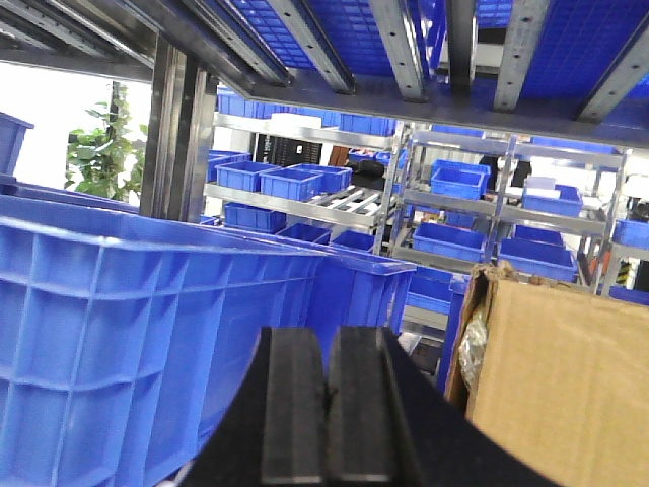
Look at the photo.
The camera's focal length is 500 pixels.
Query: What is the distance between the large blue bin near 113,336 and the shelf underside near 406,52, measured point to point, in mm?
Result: Around 609mm, point to point.
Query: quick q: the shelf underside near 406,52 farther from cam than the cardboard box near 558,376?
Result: yes
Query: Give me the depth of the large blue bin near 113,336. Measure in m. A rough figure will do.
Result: 0.28m, roughly.
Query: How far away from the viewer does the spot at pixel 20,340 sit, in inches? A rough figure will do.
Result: Roughly 10in from the viewpoint.
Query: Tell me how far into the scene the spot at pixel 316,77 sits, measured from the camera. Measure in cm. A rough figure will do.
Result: 98cm or so.
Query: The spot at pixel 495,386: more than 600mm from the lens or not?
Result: no
